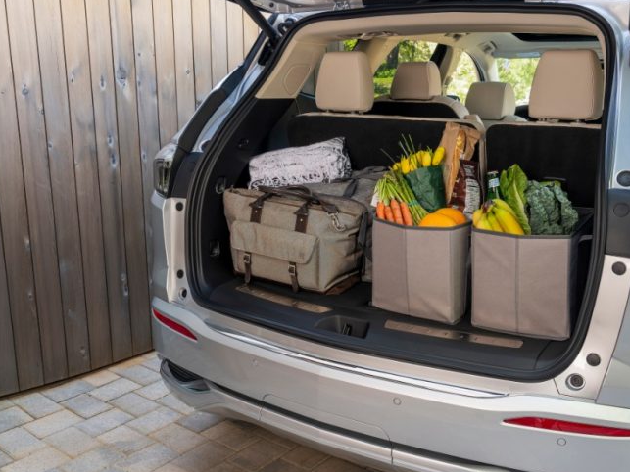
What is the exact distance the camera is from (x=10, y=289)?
10.8 ft

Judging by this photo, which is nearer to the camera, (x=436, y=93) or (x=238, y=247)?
(x=238, y=247)

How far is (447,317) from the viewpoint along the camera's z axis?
88.3 inches

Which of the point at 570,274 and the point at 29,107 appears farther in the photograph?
the point at 29,107

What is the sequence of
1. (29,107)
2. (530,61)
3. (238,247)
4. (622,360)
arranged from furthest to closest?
1. (530,61)
2. (29,107)
3. (238,247)
4. (622,360)

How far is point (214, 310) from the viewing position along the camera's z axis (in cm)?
240

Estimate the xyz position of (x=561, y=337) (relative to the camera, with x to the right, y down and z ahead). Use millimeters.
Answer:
(675, 278, 2045)

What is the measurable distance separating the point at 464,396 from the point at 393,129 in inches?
54.7

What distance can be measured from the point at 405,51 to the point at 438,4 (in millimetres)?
3603

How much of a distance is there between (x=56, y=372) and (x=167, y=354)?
1234 millimetres

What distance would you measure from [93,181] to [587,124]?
87.0 inches

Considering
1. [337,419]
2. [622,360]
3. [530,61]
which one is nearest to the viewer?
[622,360]

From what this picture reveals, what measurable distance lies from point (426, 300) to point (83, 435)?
5.31ft

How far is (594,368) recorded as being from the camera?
1768mm

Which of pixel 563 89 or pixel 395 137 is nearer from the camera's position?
pixel 563 89

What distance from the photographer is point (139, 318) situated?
3824 millimetres

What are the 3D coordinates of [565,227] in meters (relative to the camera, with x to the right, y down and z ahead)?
(0.74, -0.02, 2.20)

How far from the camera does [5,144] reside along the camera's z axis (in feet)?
10.4

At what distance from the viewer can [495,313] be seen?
2154 millimetres

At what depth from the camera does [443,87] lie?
474 cm

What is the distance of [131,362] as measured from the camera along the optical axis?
380 centimetres

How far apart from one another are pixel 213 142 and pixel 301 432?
1058mm

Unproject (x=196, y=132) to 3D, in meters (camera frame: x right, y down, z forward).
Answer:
(-0.42, -0.37, 2.64)
